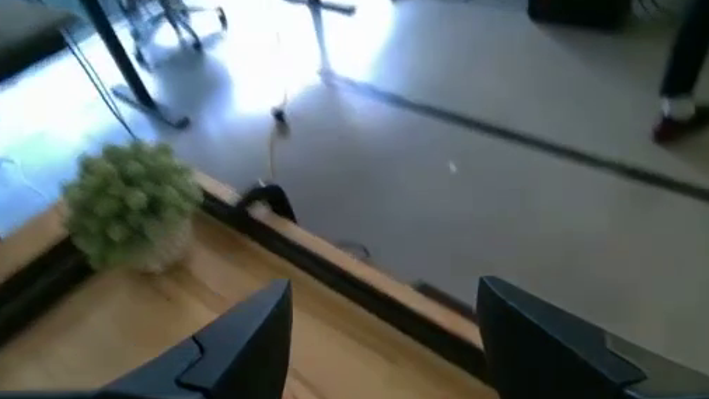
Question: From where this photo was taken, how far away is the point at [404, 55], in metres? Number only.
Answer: 2.63

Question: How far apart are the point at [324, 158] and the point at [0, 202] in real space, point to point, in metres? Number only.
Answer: 1.65

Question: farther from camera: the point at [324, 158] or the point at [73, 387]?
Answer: point at [324, 158]

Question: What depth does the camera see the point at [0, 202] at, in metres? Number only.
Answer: 2.21

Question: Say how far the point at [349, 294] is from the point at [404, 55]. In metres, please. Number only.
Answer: 2.37

